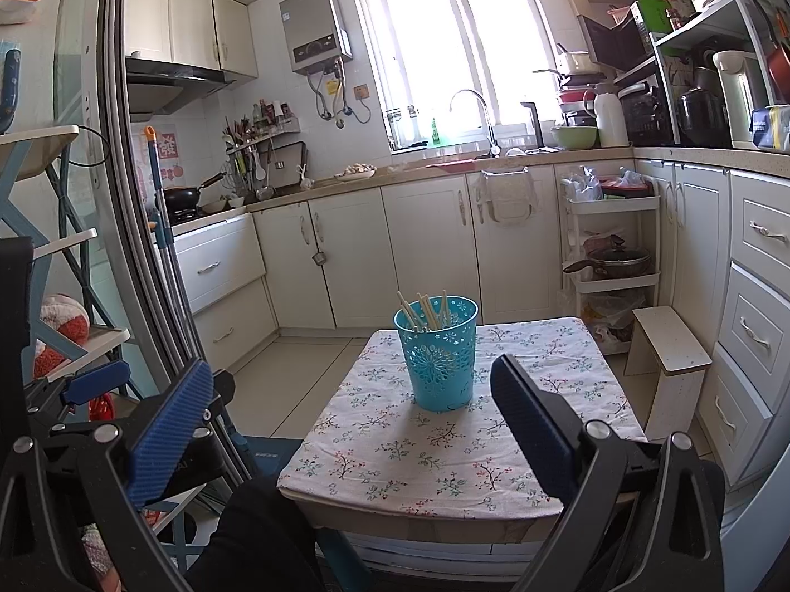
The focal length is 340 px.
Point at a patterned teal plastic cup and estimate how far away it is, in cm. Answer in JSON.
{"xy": [440, 358], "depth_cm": 47.0}
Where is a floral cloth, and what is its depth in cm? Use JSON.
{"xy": [378, 453], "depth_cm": 43.9}
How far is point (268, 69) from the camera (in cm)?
197.8
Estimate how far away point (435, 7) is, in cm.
158.6
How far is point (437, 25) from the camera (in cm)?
161.8
